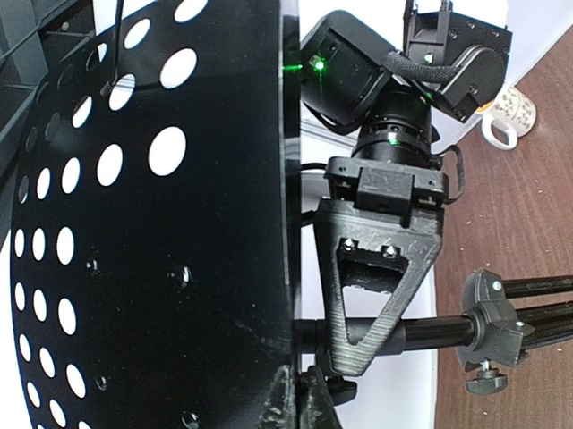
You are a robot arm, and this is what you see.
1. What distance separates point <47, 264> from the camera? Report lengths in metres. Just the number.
0.141
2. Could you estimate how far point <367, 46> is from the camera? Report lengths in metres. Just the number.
0.169
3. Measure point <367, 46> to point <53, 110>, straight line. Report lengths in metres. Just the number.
0.217
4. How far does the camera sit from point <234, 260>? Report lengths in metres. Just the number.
0.100
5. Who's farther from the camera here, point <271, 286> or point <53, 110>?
point <53, 110>
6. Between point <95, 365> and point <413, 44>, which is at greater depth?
point <413, 44>
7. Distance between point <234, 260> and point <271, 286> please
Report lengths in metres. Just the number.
0.016
